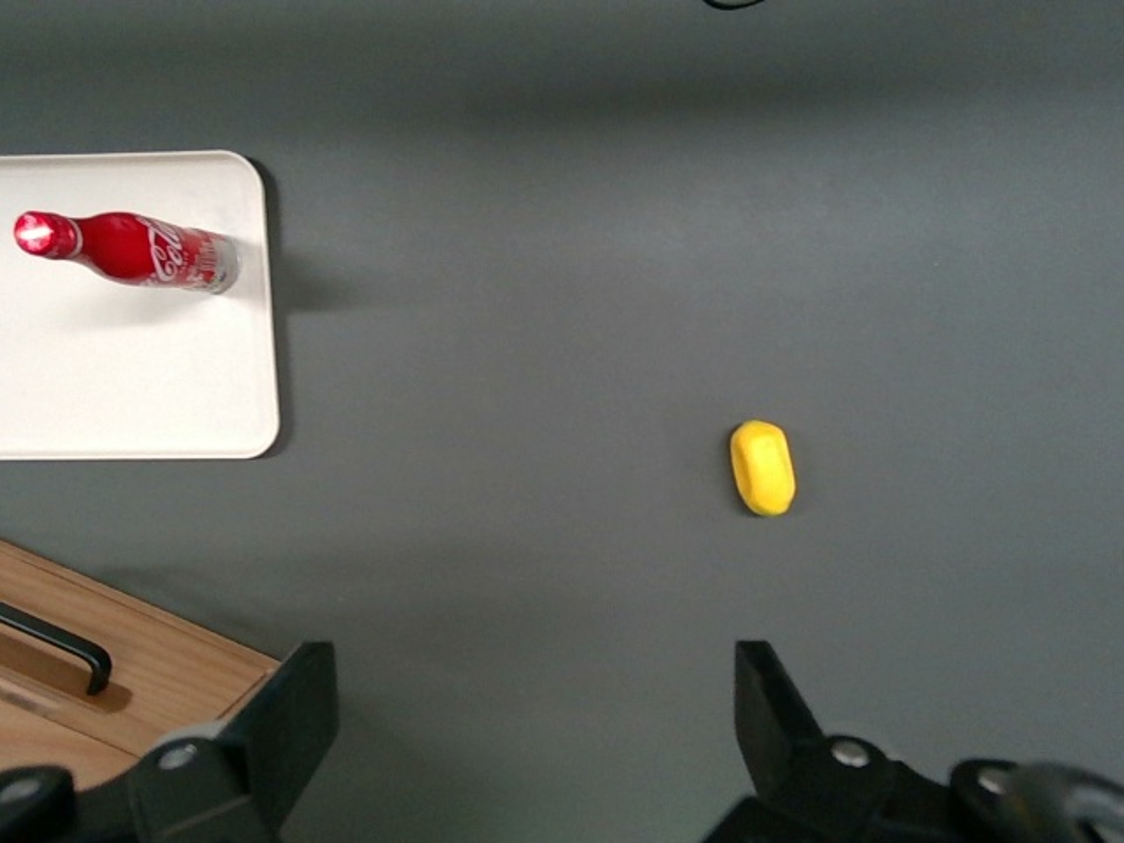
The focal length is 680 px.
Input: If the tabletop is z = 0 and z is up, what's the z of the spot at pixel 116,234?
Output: 136 mm.
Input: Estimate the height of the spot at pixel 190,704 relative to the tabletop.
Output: 100 mm.
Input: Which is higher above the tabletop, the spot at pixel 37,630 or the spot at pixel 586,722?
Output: The spot at pixel 37,630.
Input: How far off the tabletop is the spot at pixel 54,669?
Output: 125 mm.
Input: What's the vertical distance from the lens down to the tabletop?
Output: 592 mm.
